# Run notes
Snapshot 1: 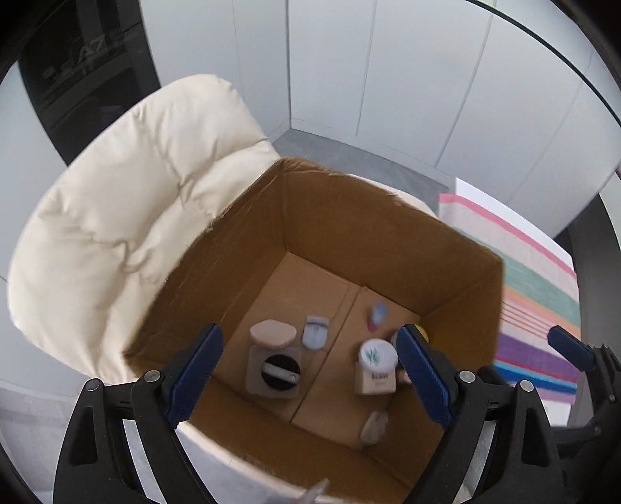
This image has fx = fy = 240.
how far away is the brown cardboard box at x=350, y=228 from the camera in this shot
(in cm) 31
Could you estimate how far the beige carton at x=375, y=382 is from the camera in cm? 30
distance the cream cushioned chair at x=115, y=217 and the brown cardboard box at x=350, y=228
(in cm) 32
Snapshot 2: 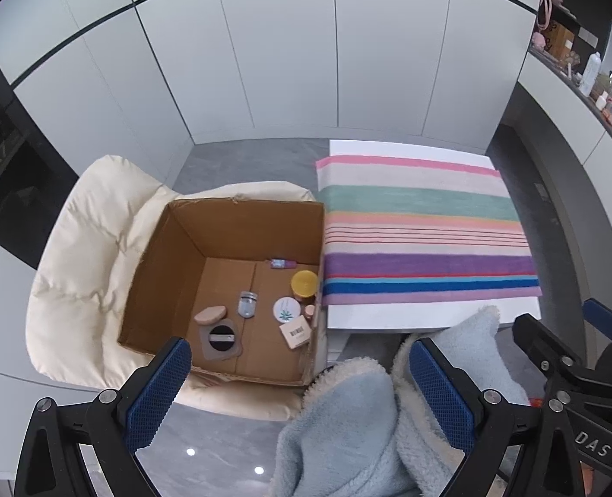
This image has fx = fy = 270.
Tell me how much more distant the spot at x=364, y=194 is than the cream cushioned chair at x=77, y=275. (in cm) 26
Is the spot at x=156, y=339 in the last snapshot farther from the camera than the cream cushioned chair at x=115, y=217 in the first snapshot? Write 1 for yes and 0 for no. 1
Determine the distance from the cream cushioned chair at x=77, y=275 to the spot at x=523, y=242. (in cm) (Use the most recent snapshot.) 107
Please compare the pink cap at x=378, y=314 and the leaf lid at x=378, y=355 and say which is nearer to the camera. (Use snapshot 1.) leaf lid
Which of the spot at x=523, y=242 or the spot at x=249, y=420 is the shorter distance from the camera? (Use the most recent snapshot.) spot at x=523, y=242
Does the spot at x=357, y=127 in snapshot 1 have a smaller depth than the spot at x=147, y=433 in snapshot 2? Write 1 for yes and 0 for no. 0
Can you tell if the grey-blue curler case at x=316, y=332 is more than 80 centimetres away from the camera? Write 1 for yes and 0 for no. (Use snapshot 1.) 0
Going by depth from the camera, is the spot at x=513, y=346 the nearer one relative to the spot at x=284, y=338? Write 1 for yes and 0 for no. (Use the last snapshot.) 0
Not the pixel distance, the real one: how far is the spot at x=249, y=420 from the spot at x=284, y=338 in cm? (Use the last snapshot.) 52
